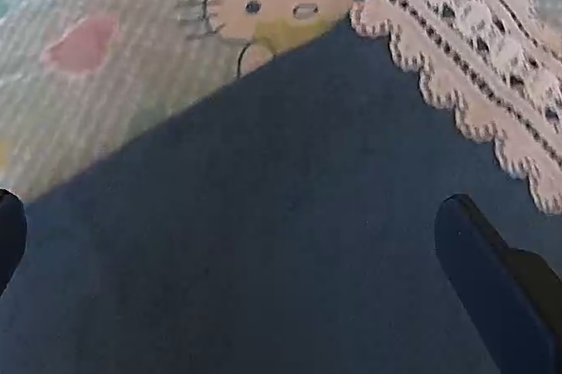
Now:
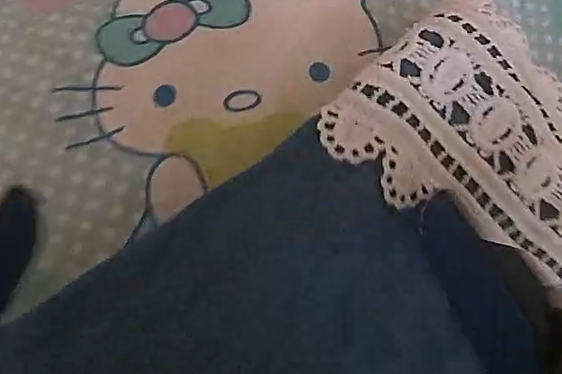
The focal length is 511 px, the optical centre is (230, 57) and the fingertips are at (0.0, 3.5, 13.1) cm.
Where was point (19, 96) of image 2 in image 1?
[152, 9]
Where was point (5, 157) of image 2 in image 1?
[141, 45]
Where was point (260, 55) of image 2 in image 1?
out of view
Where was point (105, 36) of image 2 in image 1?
out of view
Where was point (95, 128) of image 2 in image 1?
[205, 26]
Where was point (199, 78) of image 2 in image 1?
out of view
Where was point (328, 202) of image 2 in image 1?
[354, 63]
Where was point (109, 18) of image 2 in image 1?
out of view
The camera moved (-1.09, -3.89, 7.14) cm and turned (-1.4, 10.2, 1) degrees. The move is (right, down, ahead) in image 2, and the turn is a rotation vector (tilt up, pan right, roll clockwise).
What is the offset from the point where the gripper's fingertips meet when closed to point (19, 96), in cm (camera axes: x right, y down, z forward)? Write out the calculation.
Match in image 1: (152, 9)
Lens distortion: noticeable, but triangulation still works here
Without the rotation = (152, 9) rotated by (1.4, -10.2, -1) degrees = (54, -4)
Shift in y = -4 − 96 = -100 px
Pixels from centre = -4 − 57 = -61 px
Depth = (focal length × move down − pixels from centre × move ahead) ÷ shift = (511 × (-3.89) − (-61) × 7.14) ÷ (-100) = (-1987.79 − (-435.54)) ÷ (-100) = -1552.25 ÷ (-100) = 15.5 cm
Right of the camera ≈ -6.8 cm
Down from the camera ≈ 1.3 cm
From the fingertips = (right, down, depth) − fingertips = (-6.8, 1.3, 15.5) − (0.0, 3.5, 13.1) = (-6.8, -2.2, 2.4) cm
If I closed now, would that point be between the fingertips? no
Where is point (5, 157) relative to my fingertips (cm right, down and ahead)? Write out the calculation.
Match in image 1: (141, 45)
Lens distortion: too large to triangulate
Estimated depth ≈ 13.7 cm
Right of the camera ≈ -6.6 cm
Down from the camera ≈ 2.9 cm
From the fingertips = (right, down, depth) − fingertips = (-6.6, 2.9, 13.7) − (0.0, 3.5, 13.1) = (-6.6, -0.6, 0.6) cm
If I closed now, would that point be between the fingertips? no
